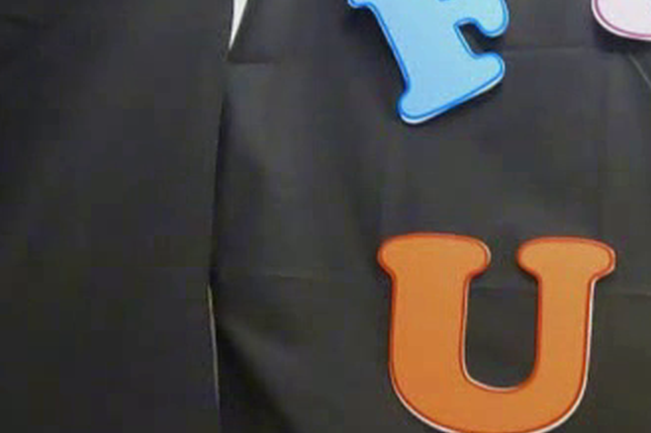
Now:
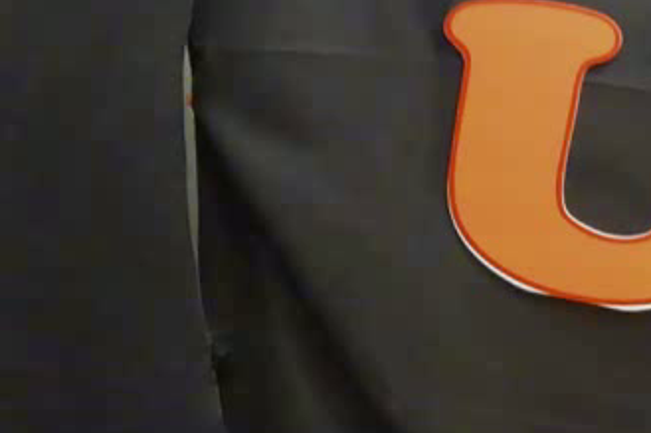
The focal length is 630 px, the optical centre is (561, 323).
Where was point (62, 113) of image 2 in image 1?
[126, 313]
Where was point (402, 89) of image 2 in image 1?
[353, 301]
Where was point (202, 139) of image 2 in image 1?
[221, 338]
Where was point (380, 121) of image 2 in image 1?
[341, 323]
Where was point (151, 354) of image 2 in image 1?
out of view
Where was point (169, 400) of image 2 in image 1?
out of view
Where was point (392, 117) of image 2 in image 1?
[348, 320]
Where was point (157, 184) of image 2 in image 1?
[191, 367]
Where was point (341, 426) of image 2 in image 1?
out of view
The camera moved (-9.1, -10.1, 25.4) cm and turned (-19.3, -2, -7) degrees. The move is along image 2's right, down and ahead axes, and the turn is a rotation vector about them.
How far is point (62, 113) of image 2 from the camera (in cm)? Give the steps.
Match in image 1: (126, 313)
Lens distortion: too large to triangulate
Depth ≈ 38.5 cm
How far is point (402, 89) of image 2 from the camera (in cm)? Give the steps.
Match in image 1: (353, 301)
Lens distortion: too large to triangulate
Depth ≈ 53.1 cm
